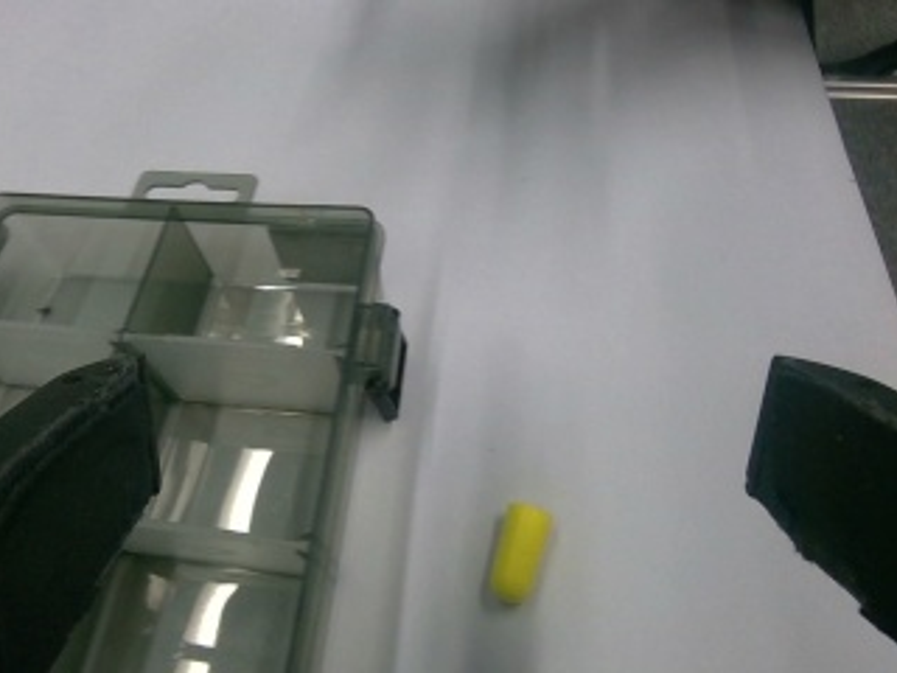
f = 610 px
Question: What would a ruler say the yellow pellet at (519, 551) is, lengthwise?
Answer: 2.6 centimetres

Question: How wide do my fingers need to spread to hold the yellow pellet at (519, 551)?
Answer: 1.2 centimetres

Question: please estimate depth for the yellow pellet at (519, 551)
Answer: 16.0 centimetres

